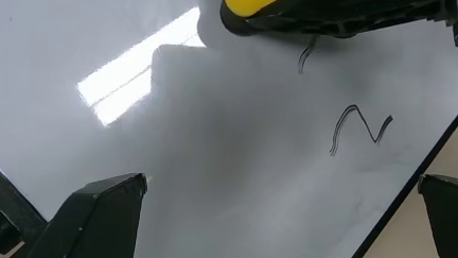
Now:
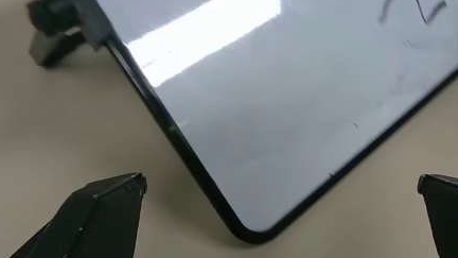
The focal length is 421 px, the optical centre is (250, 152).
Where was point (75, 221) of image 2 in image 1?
on the gripper
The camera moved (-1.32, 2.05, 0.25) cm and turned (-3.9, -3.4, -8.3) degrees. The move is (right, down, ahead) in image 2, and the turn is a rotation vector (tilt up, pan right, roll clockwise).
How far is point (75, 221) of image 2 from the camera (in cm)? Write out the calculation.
In image 1: it moves with the camera, so can't triangulate
Estimated depth ~ 7.0 cm
